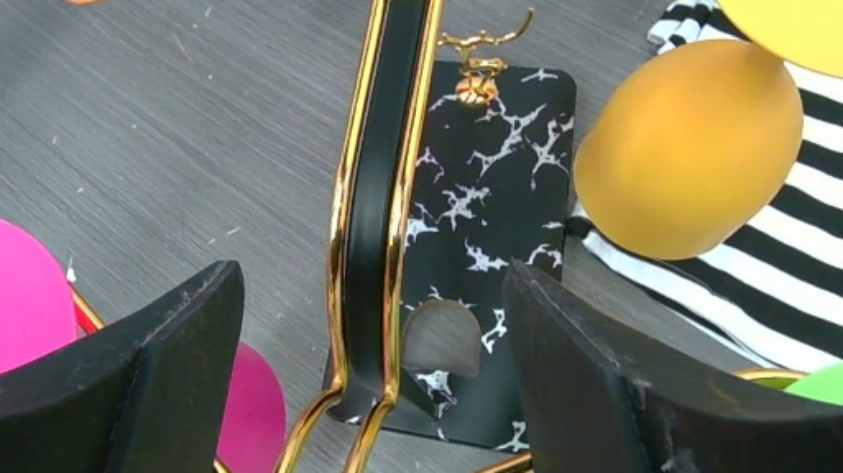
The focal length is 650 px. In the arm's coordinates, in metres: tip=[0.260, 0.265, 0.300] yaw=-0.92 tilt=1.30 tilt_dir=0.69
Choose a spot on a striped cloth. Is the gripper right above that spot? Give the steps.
Striped cloth: pixel (807, 289)
Going straight down, the gripper lands at: (384, 302)
Gap right in the image ≈ 0.231 m
Gap up in the image ≈ 0.067 m
Image right, in the arm's axes = (cos(yaw), sin(yaw)) = (cos(-0.92), sin(-0.92)) = (0.606, -0.796)
Image up, in the arm's axes = (-sin(yaw), cos(yaw)) = (0.796, 0.606)
Move = gap right · image right + gap up · image up = 0.231 · (0.606, -0.796) + 0.067 · (0.796, 0.606) = (0.193, -0.143) m
Goal = tip + move = (0.260, 0.265) + (0.193, -0.143) = (0.453, 0.122) m
Length of the move = √(0.193² + (-0.143)²) = 0.240 m
Lined up (within 0.02 m)? 0.240 ≥ 0.02, so no
